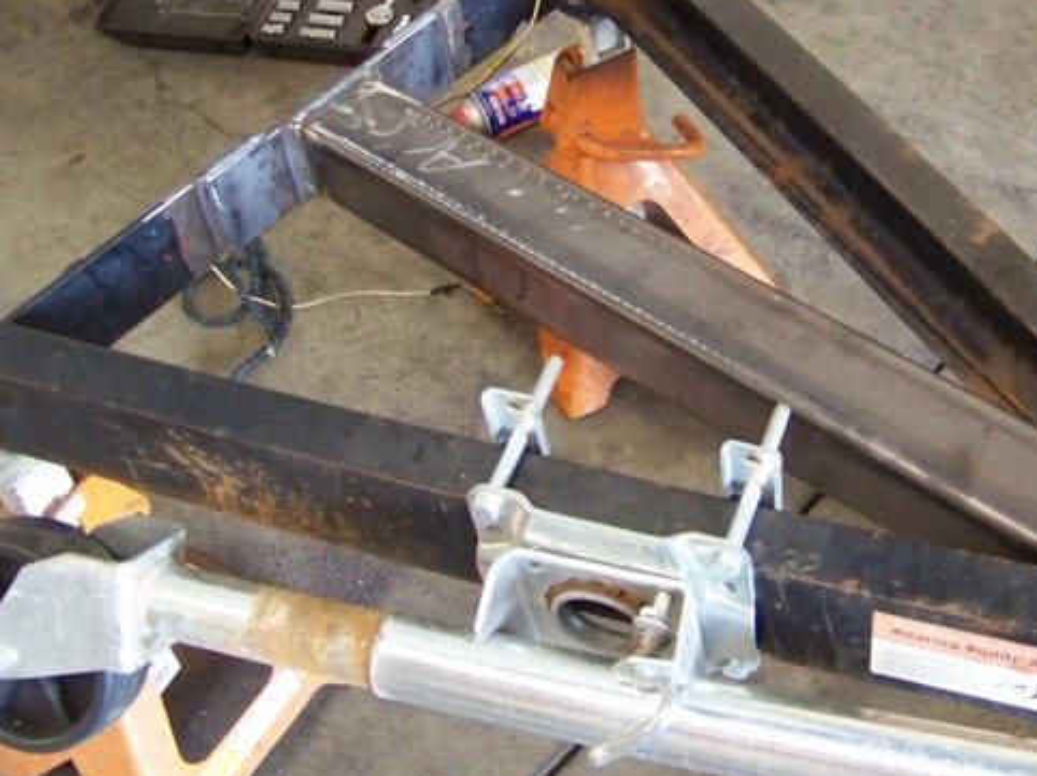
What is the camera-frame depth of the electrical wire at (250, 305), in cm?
170.3
